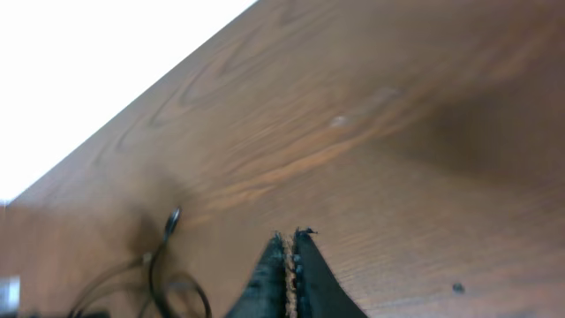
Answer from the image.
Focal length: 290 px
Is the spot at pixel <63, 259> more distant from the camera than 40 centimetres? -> yes
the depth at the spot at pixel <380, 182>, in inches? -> 11.8
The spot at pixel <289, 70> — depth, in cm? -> 41.9
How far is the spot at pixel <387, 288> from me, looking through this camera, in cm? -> 26.6
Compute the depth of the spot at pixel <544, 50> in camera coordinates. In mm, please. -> 258
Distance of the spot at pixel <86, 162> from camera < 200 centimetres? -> yes
